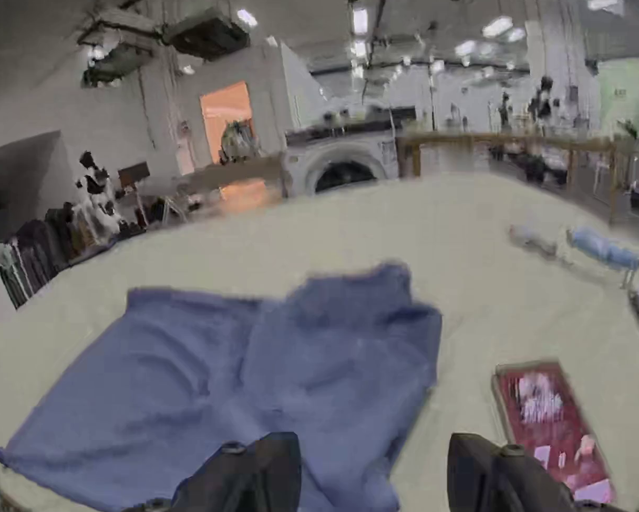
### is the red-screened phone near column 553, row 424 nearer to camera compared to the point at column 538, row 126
Yep.

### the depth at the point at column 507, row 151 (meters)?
It's roughly 5.212 m from the lens.

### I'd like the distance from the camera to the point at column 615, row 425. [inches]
5.2 in.

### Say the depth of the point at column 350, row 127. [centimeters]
Approximately 152.0 cm.

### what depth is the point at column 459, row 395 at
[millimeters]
I'd say 224 mm.

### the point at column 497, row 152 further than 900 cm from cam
Nope.

